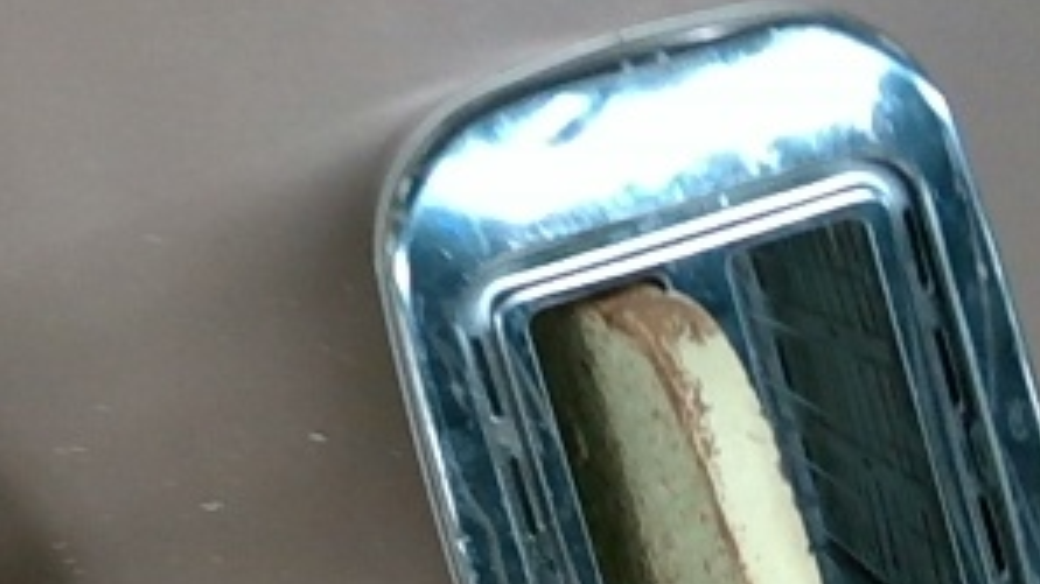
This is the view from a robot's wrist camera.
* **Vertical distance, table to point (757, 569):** 0.207 metres
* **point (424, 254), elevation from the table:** 0.179 metres
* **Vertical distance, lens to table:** 0.513 metres
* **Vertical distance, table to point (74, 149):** 0.000 metres
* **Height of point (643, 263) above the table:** 0.181 metres
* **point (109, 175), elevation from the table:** 0.000 metres
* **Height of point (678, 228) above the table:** 0.181 metres
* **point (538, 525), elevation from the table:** 0.178 metres
